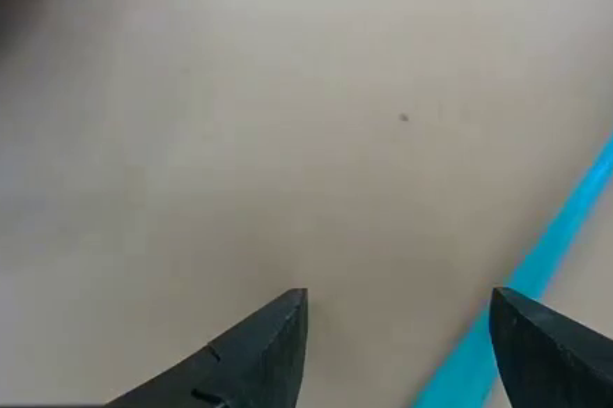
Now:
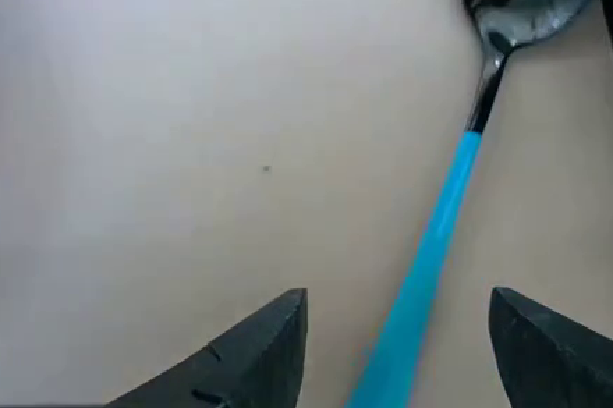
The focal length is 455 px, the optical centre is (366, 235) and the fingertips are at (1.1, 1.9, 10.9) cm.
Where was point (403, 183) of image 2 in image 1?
[547, 161]
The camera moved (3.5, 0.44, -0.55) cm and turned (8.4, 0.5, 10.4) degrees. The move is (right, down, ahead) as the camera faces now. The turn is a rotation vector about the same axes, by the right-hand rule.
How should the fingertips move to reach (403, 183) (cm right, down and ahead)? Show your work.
In image 1: (547, 161)
Lens distortion: small
Without the rotation = (547, 161) rotated by (-8.4, -0.5, -10.4) degrees = (529, 198)
Shift in x = 529 - 403 = 126 px
Pixels from centre = 529 - 366 = 163 px
Depth = (focal length * move right - pixels from centre * move ahead) / shift = (455 * 3.5 - 163 * (-0.55)) / 126 = (1592.5 - (-89.65)) / 126 = 1682.15 / 126 = 13.4 cm
Right of the camera = (x - centre x) * depth / focal length = (403 - 366) * 13.4 / 455 = 1.1 cm
Down from the camera = (y - centre y) * depth / focal length = (183 - 235) * 13.4 / 455 = -1.5 cm
From the fingertips = (right, down, depth) - fingertips = (1.1, -1.5, 13.4) - (1.1, 1.9, 10.9) = (0.0, -3.4, 2.5) cm
Between the fingers? no
